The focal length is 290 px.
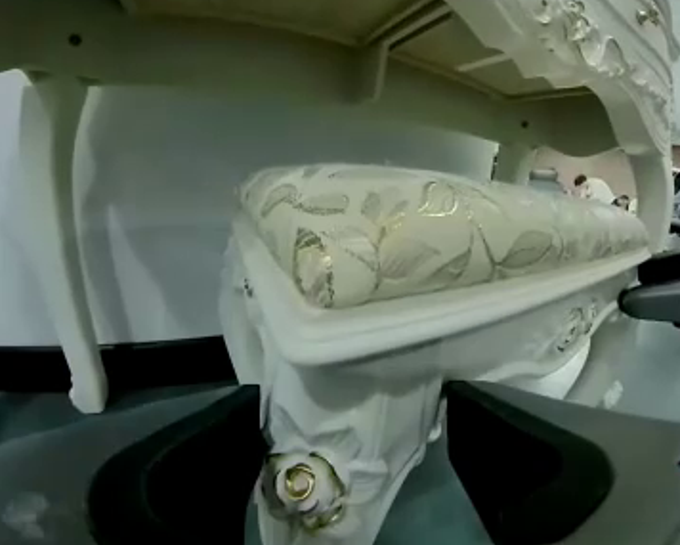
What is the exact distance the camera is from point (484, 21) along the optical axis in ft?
0.418

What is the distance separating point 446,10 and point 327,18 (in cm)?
15.2

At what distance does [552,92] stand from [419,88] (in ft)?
0.845

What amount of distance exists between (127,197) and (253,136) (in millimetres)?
231

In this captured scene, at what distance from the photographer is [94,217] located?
0.390 m

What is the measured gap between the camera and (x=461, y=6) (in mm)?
125

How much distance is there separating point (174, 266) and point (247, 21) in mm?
403

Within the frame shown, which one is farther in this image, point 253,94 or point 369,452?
point 253,94

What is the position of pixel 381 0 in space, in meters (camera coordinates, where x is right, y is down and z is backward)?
(0.042, -0.298, -0.240)

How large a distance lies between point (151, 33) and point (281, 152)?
0.885 ft

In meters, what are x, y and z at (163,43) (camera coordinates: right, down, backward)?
(-0.238, -0.296, -0.283)

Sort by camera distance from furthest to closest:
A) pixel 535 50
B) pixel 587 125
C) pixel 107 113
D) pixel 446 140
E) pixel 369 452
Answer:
pixel 446 140
pixel 587 125
pixel 107 113
pixel 535 50
pixel 369 452

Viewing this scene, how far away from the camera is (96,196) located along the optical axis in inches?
14.97

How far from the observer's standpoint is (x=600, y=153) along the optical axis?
0.419 meters

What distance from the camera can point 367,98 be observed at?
0.367 metres

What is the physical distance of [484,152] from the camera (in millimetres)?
645

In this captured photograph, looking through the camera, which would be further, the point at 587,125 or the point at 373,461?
the point at 587,125

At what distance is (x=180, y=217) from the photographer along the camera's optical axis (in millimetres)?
448

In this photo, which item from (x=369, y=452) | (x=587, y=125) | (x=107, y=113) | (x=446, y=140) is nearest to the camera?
(x=369, y=452)

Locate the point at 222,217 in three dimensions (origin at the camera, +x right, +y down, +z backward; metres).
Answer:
(-0.204, -0.094, -0.477)

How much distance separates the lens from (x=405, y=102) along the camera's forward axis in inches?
17.44

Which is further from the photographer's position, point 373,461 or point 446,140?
point 446,140

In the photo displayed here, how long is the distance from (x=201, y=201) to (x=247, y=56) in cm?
24.0
